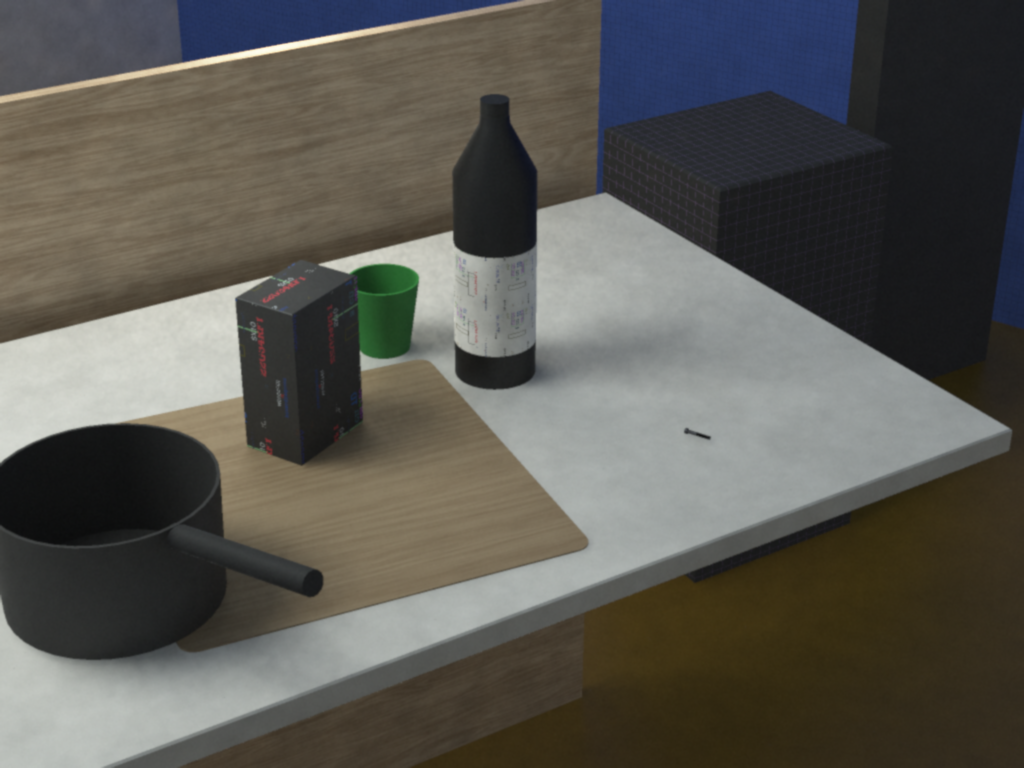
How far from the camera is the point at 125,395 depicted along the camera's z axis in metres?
1.88

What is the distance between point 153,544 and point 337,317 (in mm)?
373

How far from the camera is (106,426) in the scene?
5.240 ft

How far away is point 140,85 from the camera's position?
1.99 meters

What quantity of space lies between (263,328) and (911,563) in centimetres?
178.5

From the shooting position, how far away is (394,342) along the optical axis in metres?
1.95

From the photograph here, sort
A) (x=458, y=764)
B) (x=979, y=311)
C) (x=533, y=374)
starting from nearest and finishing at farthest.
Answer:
1. (x=533, y=374)
2. (x=458, y=764)
3. (x=979, y=311)

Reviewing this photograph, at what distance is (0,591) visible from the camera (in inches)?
59.64

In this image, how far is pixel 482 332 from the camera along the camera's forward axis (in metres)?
1.86

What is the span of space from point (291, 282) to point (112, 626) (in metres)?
0.42

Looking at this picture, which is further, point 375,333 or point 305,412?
point 375,333

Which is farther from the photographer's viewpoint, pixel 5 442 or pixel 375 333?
pixel 375 333

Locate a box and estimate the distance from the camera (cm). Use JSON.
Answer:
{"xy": [300, 361], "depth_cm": 170.4}

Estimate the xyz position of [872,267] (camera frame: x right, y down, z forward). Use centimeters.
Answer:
(61.2, -19.8, 300.7)

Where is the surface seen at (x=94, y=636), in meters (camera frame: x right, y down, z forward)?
(-0.347, 0.210, 1.472)

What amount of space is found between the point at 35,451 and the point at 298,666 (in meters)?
0.32

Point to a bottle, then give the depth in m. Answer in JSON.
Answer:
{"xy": [495, 253], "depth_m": 1.818}

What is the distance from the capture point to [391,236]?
7.413ft

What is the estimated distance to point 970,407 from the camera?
1.87 metres
